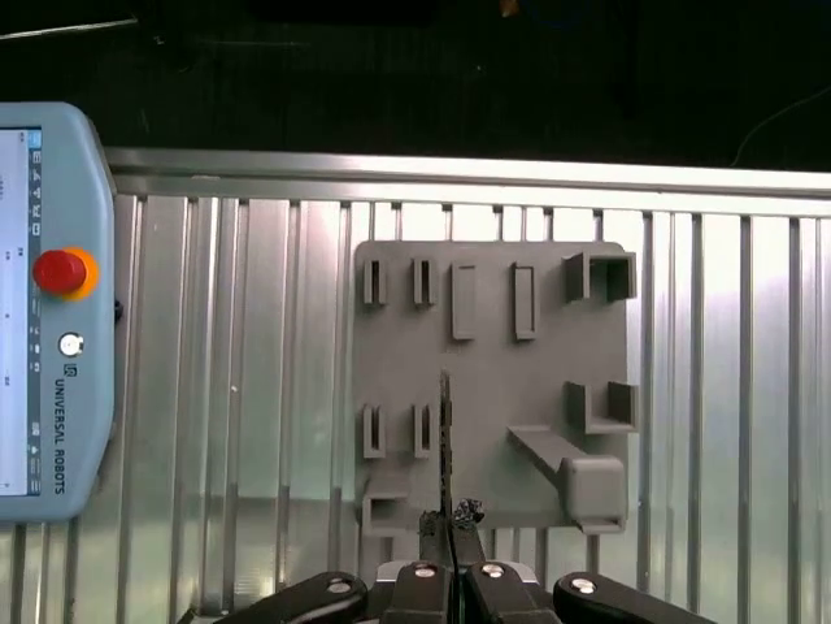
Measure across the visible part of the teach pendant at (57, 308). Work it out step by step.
Actual size ~ 29.3 cm
Edges: (57, 103), (57, 520)
Size in the image = 520 - 103 = 417 px
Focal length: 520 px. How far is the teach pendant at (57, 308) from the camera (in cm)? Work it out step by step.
Distance from the camera = focal length * actual size / size in the image = 520 * 29.3 / 417 = 36.5 cm
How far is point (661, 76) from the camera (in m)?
1.232
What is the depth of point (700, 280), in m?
0.404
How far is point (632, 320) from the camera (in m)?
0.401
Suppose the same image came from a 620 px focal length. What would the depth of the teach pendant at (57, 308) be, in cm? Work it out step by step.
Distance from the camera = focal length * actual size / size in the image = 620 * 29.3 / 417 = 43.6 cm
